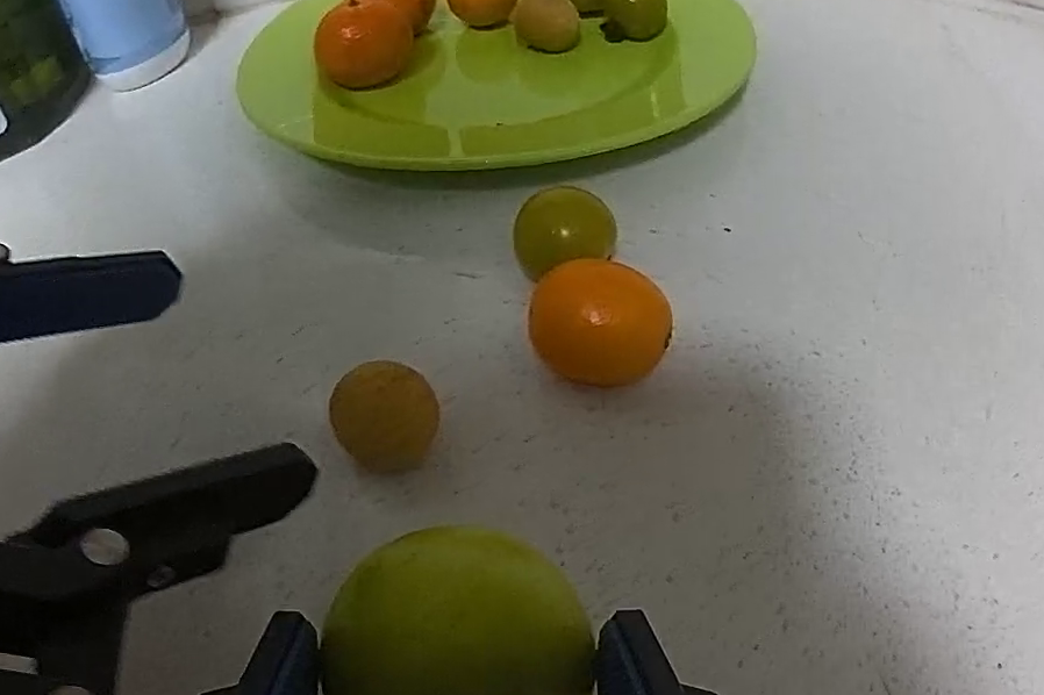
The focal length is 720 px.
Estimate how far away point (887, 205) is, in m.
0.212
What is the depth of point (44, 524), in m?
0.099
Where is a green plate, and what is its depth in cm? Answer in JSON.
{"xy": [694, 67], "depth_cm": 24.2}
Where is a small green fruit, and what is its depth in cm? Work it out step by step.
Location: (563, 233)
Edges: (512, 243), (611, 213)
Apparent size = sqrt((611 - 512)^2 + (243 - 213)^2) = 103 px
Physical size ≈ 2.9 cm
Depth = focal length * physical size / apparent size = 720 * 2.9 / 103 = 20.3 cm
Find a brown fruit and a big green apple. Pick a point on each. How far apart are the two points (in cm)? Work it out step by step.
Brown fruit: at (383, 416), depth ≈ 16.7 cm
Big green apple: at (456, 651), depth ≈ 10.1 cm
Gap across the image ≈ 4.0 cm
Depth gap = 16.7 - 10.1 = 6.6 cm
Total distance = sqrt(gap across the image^2 + depth gap^2) = sqrt(4.0^2 + 6.6^2) = 7.7 cm
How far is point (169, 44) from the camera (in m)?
0.317
